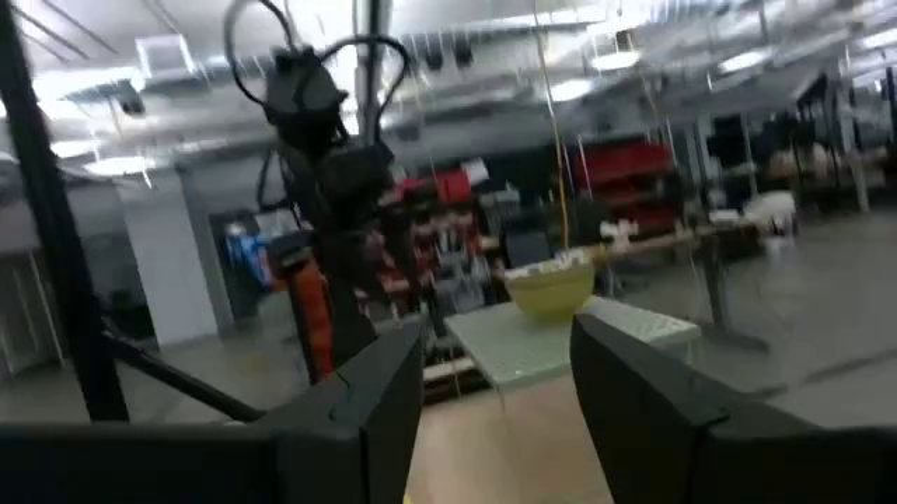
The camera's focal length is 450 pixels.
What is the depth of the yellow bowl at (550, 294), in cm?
57.9
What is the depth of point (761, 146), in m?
4.506
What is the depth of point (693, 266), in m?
3.786
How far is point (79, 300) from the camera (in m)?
0.632
